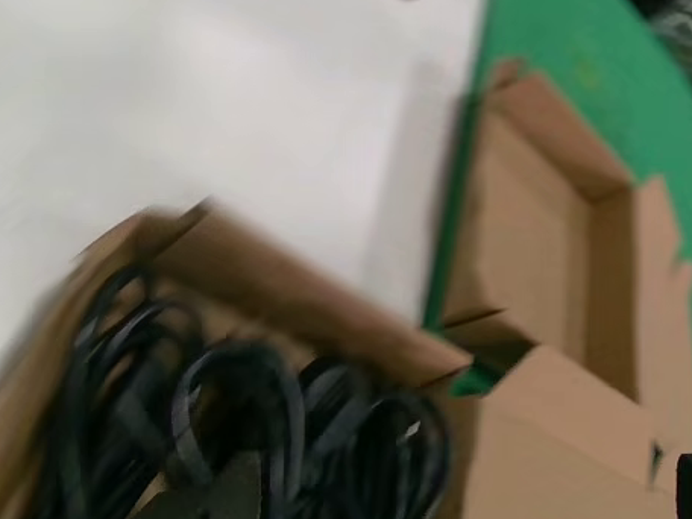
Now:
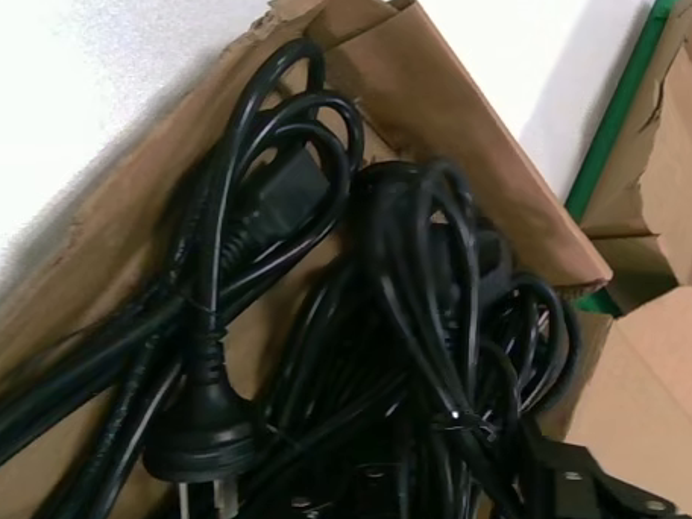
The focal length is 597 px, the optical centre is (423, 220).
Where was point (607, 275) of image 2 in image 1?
[468, 360]
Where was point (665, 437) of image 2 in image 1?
[564, 482]
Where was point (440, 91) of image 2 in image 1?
[261, 265]
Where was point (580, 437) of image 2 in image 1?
[479, 514]
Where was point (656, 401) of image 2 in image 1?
[545, 453]
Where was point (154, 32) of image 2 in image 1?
out of view
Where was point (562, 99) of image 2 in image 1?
[398, 207]
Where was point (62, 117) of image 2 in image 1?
out of view
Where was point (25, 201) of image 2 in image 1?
out of view
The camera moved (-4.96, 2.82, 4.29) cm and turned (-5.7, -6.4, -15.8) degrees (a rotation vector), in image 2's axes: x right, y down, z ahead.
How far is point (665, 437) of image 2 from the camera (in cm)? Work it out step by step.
In image 1: (564, 482)
Lens distortion: small
Corrected for the turn = (564, 482) rotated by (5.7, 6.4, 15.8) degrees = (560, 457)
Shift in x = 560 − 665 = -105 px
Pixels from centre = 560 − 423 = 137 px
Depth = (focal length × move right − pixels from centre × move ahead) / shift = (597 × (-4.96) − 137 × 4.29) / (-105) = (-2961.12 − 587.73) / (-105) = -3548.85 / (-105) = 33.8 cm
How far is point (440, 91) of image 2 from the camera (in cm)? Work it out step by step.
In image 1: (261, 265)
Lens distortion: small
Corrected for the turn = (261, 265) rotated by (5.7, 6.4, 15.8) degrees = (332, 170)
Shift in x = 332 − 440 = -108 px
Pixels from centre = 332 − 423 = -91 px
Depth = (focal length × move right − pixels from centre × move ahead) / shift = (597 × (-4.96) − (-91) × 4.29) / (-108) = (-2961.12 − (-390.39)) / (-108) = -2570.73 / (-108) = 23.8 cm
